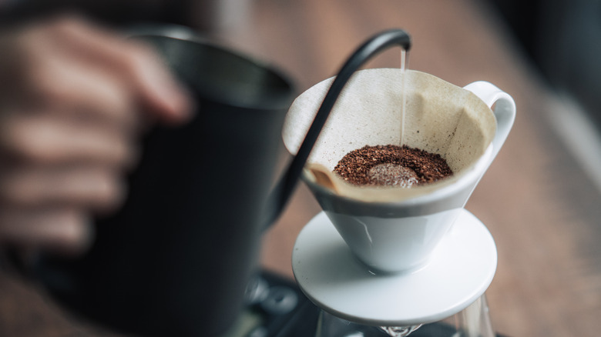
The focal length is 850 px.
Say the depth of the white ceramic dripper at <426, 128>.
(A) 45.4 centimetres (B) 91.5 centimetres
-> (A)
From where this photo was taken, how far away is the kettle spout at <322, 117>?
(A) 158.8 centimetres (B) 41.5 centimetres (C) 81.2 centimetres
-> (B)
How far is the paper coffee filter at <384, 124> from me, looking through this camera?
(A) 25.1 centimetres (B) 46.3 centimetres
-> (B)
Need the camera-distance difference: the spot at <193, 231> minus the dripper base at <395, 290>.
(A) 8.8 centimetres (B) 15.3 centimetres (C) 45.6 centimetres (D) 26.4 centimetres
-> (A)
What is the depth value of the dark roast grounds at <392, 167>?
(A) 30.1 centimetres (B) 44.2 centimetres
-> (B)
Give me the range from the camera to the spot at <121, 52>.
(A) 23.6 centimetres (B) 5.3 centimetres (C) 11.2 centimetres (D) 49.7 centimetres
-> (D)
